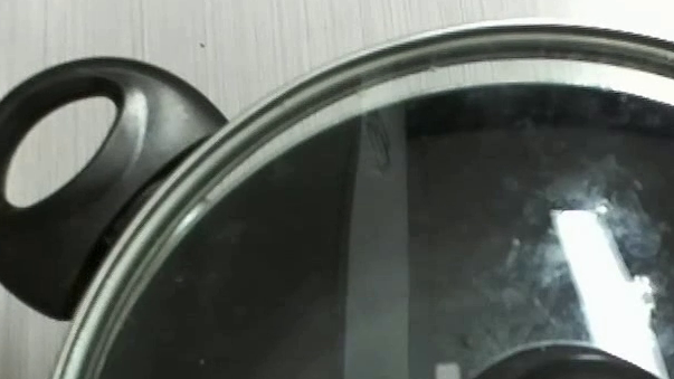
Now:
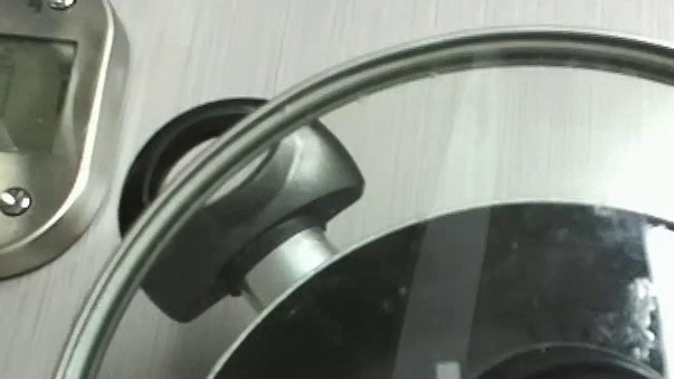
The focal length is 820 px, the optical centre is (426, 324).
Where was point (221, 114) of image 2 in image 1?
[54, 81]
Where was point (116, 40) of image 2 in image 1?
out of view
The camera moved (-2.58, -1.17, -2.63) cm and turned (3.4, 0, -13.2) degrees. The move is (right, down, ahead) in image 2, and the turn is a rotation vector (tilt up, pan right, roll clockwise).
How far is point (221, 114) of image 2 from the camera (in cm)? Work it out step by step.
In image 1: (54, 81)
Lens distortion: small
Corrected for the turn = (54, 81) rotated by (-3.4, 0, 13.2) degrees = (119, 56)
Shift in x = 119 - 221 = -102 px
Pixels from centre = 119 - 426 = -307 px
Depth = (focal length * move right - pixels from centre * move ahead) / shift = (820 * (-2.58) - (-307) * (-2.63)) / (-102) = (-2115.6 - 807.41) / (-102) = -2923.01 / (-102) = 28.7 cm
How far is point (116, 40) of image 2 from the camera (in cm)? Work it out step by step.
In image 1: out of view, so can't triangulate
Depth by eye ~ 40.7 cm
